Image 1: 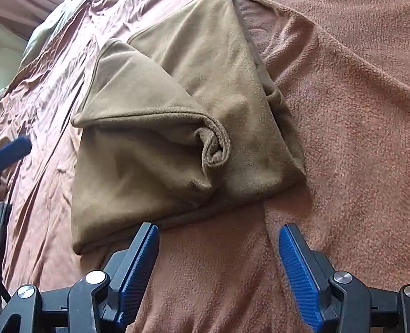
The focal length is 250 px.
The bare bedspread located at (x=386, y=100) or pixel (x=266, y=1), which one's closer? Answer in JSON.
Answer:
{"estimate": "bare bedspread located at (x=386, y=100)"}
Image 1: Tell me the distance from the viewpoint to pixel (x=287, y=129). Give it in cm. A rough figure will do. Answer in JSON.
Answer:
{"estimate_cm": 15}
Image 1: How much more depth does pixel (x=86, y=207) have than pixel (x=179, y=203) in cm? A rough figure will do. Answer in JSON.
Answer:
{"estimate_cm": 5}
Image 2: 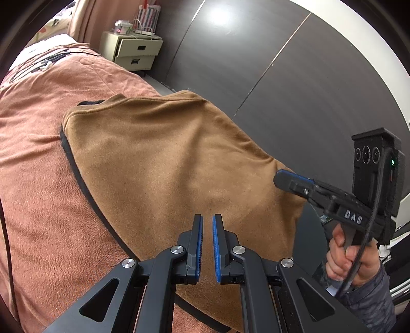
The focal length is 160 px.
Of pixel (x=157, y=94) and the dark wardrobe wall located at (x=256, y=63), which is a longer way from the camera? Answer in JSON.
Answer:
{"estimate": "dark wardrobe wall located at (x=256, y=63)"}
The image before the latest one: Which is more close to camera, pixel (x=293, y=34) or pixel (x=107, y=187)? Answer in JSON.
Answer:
{"estimate": "pixel (x=293, y=34)"}
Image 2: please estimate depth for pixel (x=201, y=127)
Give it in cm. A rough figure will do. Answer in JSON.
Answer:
{"estimate_cm": 24}
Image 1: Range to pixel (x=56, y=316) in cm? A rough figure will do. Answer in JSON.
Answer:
{"estimate_cm": 6}
